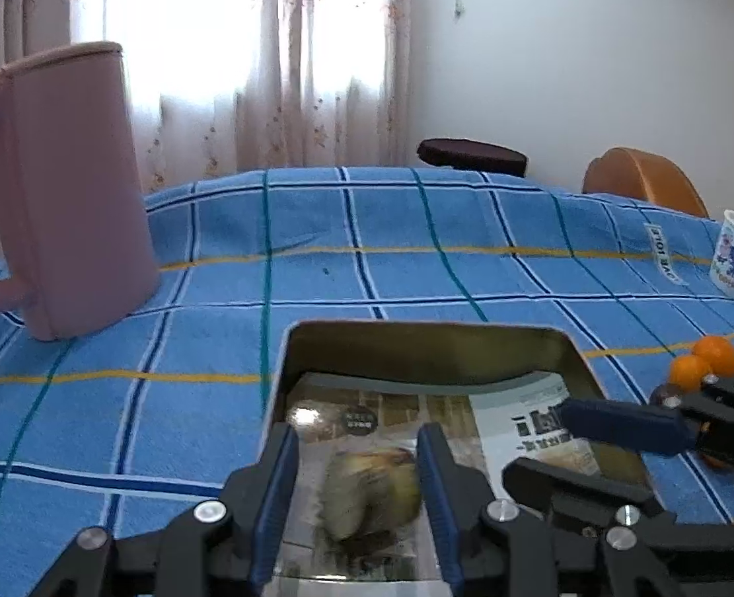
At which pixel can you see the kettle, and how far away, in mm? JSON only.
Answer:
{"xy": [50, 191], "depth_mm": 205}

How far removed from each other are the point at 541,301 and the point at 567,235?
0.136m

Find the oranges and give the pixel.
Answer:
(705, 363)

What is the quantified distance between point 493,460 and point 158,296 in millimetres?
276

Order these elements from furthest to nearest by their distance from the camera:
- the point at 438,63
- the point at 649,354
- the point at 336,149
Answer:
the point at 438,63 → the point at 336,149 → the point at 649,354

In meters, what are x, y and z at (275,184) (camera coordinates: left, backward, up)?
(0.090, -0.383, 0.115)

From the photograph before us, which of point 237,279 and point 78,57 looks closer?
point 78,57

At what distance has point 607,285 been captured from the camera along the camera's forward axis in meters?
0.350

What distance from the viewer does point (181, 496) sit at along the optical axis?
0.149 meters

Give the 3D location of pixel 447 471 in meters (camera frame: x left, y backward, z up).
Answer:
(-0.020, -0.091, -0.042)

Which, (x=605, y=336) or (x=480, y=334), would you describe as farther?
(x=605, y=336)

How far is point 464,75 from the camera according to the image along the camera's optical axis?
2.225 meters

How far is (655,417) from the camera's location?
4.43 inches

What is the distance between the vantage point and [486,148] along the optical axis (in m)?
2.102

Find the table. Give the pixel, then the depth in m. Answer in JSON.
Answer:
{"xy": [367, 272], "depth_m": 0.341}

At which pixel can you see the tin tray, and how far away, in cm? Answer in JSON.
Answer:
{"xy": [581, 367], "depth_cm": 17.9}

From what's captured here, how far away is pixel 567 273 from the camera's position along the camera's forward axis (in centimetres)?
36.1

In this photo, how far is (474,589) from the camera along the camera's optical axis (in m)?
0.060

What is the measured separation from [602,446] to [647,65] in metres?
2.683

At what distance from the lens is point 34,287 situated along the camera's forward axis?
219 mm

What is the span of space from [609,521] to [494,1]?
2.740 m
